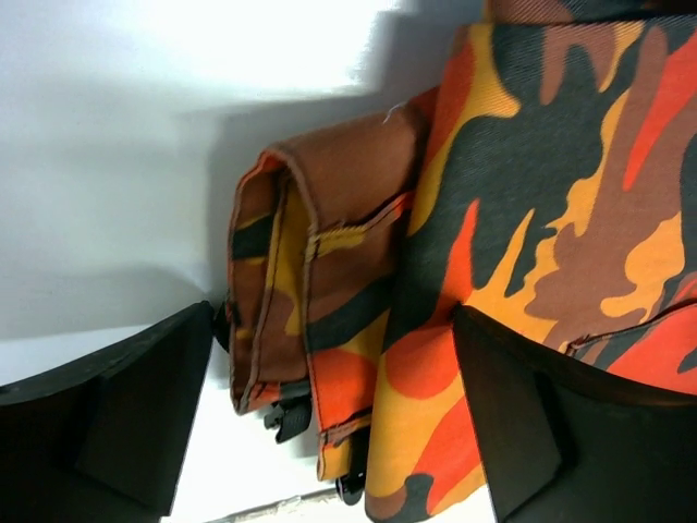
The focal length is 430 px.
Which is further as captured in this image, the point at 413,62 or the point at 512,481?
the point at 413,62

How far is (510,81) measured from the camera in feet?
0.348

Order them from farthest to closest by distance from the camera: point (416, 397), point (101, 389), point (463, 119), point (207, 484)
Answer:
point (207, 484)
point (416, 397)
point (463, 119)
point (101, 389)

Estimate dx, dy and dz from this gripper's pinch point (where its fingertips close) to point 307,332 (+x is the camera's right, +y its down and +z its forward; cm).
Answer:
(-0.9, 0.6, -0.4)

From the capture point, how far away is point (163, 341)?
0.361 ft

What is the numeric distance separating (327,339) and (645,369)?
185 mm

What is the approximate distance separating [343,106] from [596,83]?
0.226 ft

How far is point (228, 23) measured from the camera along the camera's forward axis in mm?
101

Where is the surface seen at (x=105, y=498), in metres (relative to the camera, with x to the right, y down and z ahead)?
(-0.049, 0.047, 0.084)

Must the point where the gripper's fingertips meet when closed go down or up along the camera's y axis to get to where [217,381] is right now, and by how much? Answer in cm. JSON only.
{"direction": "down", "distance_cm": 2.9}

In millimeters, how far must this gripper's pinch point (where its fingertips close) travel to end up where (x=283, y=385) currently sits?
36

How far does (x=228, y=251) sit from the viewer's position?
128 mm

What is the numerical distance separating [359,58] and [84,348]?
125mm

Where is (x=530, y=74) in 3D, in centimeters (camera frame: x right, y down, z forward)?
(4.5, -4.7, 10.7)

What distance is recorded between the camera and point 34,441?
65 millimetres

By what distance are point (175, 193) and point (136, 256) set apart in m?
0.024

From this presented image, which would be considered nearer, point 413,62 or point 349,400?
point 413,62

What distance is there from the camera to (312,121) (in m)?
0.122

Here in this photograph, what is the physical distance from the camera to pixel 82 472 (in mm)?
77

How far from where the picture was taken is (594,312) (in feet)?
0.578

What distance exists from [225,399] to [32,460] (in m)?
0.115

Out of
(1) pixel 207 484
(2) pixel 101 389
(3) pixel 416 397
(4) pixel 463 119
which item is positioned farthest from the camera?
(1) pixel 207 484

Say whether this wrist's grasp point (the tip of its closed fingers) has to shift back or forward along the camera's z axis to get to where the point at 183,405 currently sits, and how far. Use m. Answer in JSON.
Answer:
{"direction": "back", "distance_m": 0.026}

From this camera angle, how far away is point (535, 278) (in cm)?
15.4

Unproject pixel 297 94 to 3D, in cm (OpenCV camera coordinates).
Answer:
(-1.5, -4.6, 11.6)

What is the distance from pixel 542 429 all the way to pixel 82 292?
12.8 centimetres

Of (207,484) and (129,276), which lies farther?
(207,484)
